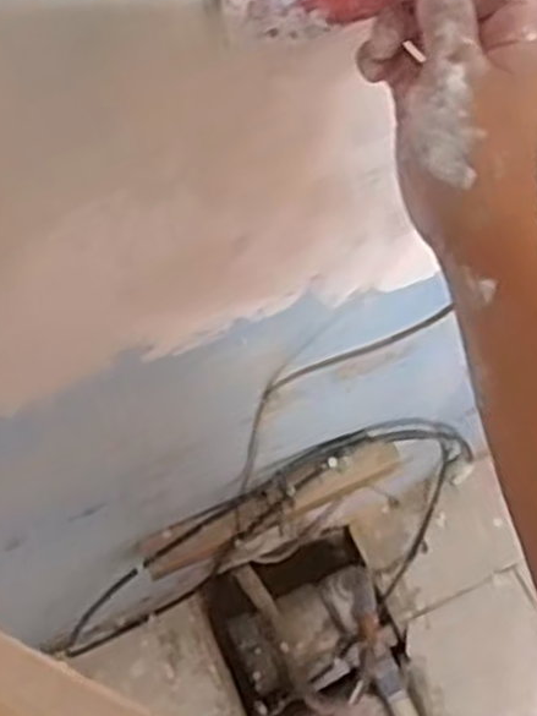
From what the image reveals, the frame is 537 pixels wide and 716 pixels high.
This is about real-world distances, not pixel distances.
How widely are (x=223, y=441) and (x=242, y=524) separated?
204 mm

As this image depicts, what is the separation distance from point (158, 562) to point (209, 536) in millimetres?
80

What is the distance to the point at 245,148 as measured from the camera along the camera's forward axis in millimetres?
558

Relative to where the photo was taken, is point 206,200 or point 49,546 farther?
point 49,546

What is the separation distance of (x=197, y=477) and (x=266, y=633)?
55.6cm

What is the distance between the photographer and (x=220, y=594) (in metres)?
1.554

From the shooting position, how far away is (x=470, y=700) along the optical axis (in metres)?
1.486

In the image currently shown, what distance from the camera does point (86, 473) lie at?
0.943 m

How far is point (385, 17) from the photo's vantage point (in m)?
0.433

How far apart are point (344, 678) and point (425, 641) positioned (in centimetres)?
15.2

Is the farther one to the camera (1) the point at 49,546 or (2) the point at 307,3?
(1) the point at 49,546

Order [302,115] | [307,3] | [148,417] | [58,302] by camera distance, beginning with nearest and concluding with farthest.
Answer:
1. [307,3]
2. [302,115]
3. [58,302]
4. [148,417]

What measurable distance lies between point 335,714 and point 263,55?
1178mm

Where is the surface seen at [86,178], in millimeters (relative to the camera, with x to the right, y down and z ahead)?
(-98, -97, 507)

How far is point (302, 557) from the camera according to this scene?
156.2 cm

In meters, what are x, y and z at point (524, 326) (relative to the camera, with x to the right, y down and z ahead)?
(0.111, -0.014, 0.411)

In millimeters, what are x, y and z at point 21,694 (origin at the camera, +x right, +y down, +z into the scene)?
(-108, 147, 427)

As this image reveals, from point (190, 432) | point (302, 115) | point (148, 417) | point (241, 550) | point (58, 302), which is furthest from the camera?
point (241, 550)

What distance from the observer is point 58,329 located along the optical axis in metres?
0.668

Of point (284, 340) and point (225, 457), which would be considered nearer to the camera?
point (284, 340)

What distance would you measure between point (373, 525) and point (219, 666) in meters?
0.329

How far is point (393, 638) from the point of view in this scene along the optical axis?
1501mm

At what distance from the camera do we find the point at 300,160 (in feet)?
1.983
